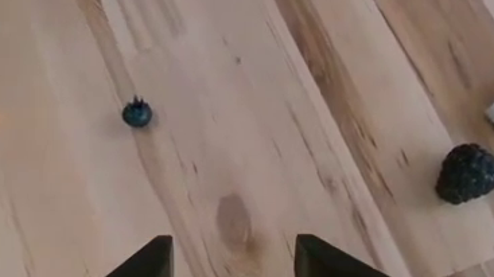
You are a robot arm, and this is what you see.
Suppose the tiny dark berry at pixel (137, 113) and the dark bumpy berry at pixel (469, 174) swapped positions. From the camera's view, which side of the tiny dark berry at pixel (137, 113) would the dark bumpy berry at pixel (469, 174) sit on, right or left? -> left
If the tiny dark berry at pixel (137, 113) and the dark bumpy berry at pixel (469, 174) were swept rightward together in the camera's view, which of the dark bumpy berry at pixel (469, 174) or the tiny dark berry at pixel (137, 113) would be at the back, liable to be bumped from behind? -> the tiny dark berry
Scanning the photo from top to bottom, which of the dark bumpy berry at pixel (469, 174) or the tiny dark berry at pixel (137, 113) would you reach last? -> the dark bumpy berry
